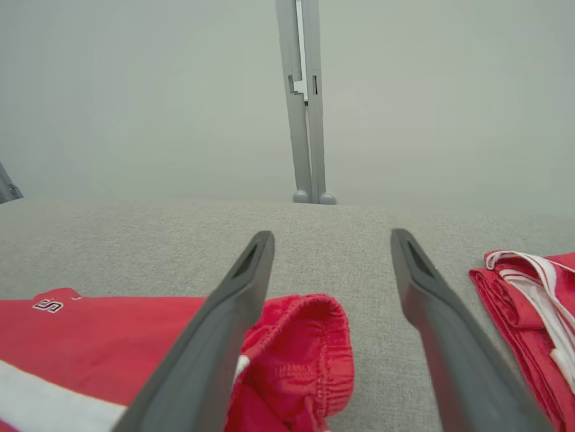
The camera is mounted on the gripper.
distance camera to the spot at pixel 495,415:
4.9cm.
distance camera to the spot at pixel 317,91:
60.9cm.
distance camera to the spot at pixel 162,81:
70.6cm.
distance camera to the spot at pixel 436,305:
7.2cm.
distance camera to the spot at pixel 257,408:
14.5cm.
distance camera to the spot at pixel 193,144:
76.9cm.
